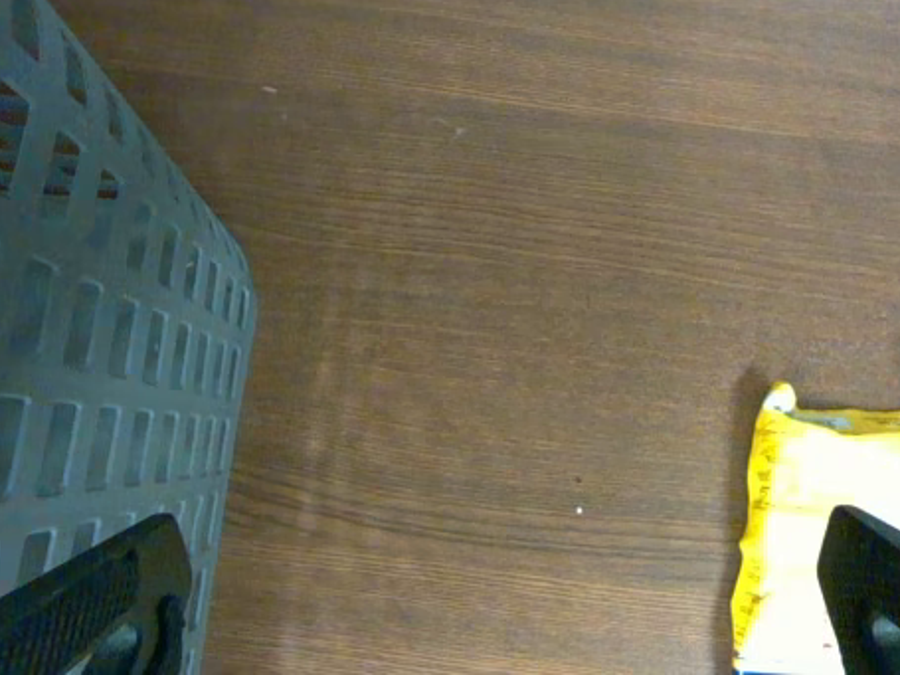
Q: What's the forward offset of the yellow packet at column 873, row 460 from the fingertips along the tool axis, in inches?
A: Roughly 8.1 in ahead of the tips.
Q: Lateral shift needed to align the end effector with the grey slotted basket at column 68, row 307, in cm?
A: 13.1 cm left, more or less.
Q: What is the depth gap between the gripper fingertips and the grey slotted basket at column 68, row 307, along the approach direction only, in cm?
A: I'd say 10.1 cm.
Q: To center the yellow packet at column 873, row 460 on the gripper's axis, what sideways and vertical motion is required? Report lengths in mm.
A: It's 197 mm right and 147 mm down in the gripper's frame.
